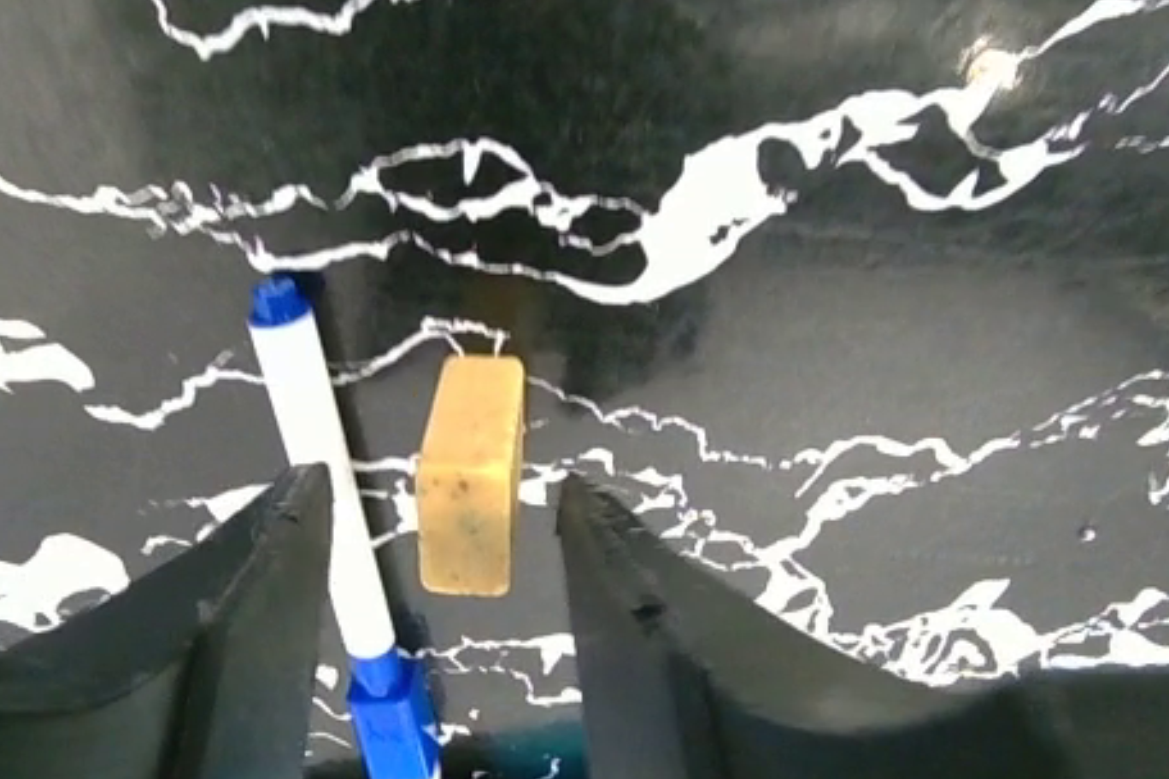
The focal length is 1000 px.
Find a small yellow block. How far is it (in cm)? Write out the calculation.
Position in the image: (467, 477)
Opposite edges: (419, 470), (518, 479)
Apparent size = √((518 − 419)² + (479 − 470)²) = 99 px
Actual size ≈ 1.3 cm
Depth = focal length × actual size / apparent size = 1000 × 1.3 / 99 = 13.1 cm
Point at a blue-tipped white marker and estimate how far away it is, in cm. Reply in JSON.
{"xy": [393, 716], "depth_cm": 18.6}
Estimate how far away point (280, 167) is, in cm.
14.9
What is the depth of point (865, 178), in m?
0.140
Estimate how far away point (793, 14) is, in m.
0.131
